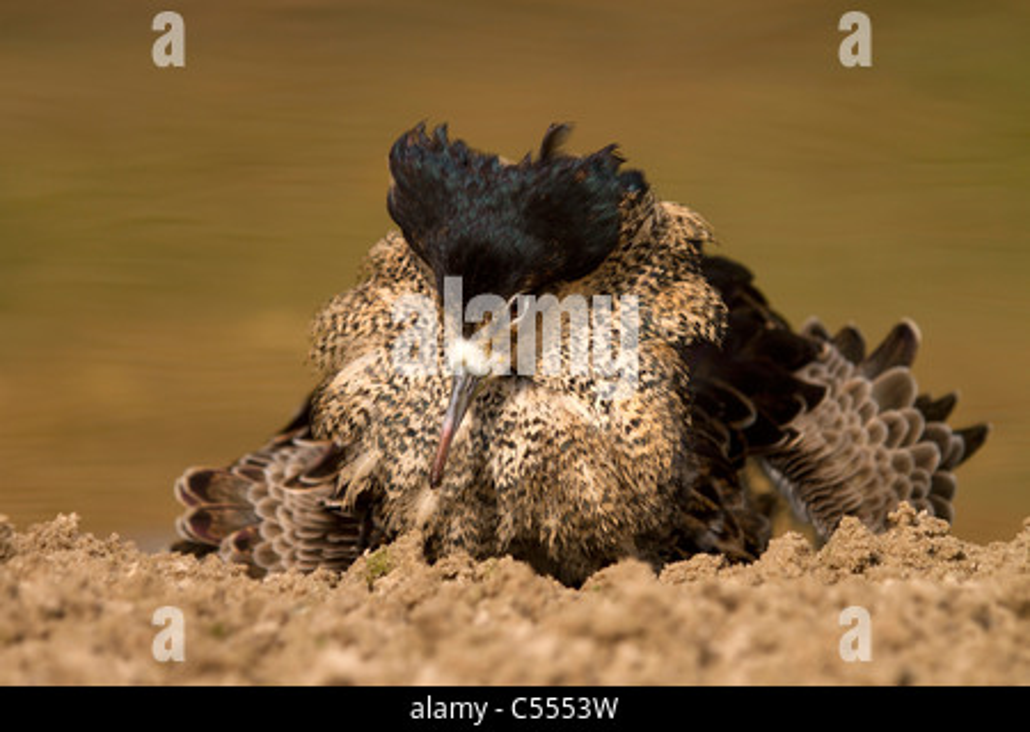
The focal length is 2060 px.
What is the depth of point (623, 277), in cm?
68.6
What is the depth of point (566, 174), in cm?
65.8
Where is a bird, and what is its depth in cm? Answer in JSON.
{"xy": [545, 406], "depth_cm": 66.4}
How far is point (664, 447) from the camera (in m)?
0.68
